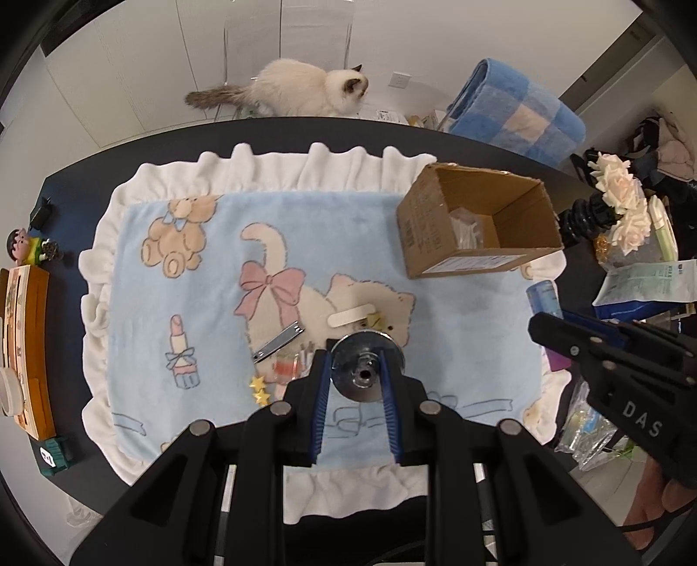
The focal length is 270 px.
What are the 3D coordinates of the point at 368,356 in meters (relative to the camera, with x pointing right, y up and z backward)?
(0.007, -0.032, -0.119)

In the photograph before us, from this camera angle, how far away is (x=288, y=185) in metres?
0.365

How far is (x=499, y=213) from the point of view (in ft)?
1.319

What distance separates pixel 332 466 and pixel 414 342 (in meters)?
0.205

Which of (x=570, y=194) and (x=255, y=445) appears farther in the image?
(x=570, y=194)

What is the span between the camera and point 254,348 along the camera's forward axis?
31.9 cm

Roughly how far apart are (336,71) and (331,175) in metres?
0.566

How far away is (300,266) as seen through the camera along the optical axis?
13.77 inches

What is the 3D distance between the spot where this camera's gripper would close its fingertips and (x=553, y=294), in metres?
0.127

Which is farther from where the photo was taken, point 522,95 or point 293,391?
point 522,95

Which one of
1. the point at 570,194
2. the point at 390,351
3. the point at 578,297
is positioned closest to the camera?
the point at 390,351

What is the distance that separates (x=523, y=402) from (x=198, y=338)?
1.698 ft

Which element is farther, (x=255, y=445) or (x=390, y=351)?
(x=390, y=351)

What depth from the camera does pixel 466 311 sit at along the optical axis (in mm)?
379

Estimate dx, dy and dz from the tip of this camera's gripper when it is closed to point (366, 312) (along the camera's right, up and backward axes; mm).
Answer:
(16, 3, -217)

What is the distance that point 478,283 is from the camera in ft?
1.282

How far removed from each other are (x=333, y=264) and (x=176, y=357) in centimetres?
25.3

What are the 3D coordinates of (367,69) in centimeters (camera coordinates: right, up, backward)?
(5.8, 100.6, -93.0)

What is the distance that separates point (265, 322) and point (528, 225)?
1.334 ft

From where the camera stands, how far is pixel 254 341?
0.321 meters

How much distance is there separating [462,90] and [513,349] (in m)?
0.670

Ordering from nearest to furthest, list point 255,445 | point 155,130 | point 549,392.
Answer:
point 255,445
point 549,392
point 155,130

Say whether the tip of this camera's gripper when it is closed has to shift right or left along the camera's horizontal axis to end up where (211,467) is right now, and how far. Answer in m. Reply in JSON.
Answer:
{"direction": "left", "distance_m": 0.038}

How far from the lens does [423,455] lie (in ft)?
0.202

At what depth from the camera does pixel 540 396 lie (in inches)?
14.54

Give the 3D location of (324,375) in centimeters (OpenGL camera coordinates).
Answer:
(-1.1, -3.3, -9.8)

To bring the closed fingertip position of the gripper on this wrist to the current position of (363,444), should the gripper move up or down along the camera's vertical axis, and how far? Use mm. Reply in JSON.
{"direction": "down", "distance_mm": 176}
